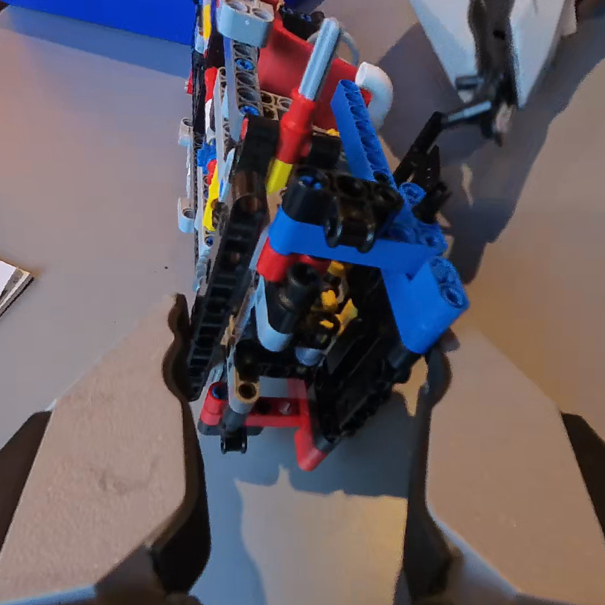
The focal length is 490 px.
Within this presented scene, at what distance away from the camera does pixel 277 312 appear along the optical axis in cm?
10.8

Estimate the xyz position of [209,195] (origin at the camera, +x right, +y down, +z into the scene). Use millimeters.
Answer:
(-27, -30, 146)

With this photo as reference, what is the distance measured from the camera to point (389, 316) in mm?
116

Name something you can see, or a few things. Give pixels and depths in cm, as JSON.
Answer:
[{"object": "long lego model", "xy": [295, 203], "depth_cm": 9.2}]

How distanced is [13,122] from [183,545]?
0.355 meters

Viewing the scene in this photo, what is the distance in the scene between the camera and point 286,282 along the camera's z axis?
10.4cm

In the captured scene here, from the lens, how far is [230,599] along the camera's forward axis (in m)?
0.149

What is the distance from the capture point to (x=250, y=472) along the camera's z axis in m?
0.172

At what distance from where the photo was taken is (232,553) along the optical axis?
6.17 inches

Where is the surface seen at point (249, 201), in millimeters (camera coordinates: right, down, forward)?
(-11, -21, 106)

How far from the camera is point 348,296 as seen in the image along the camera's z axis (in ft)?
0.405

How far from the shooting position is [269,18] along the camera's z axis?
0.153 metres
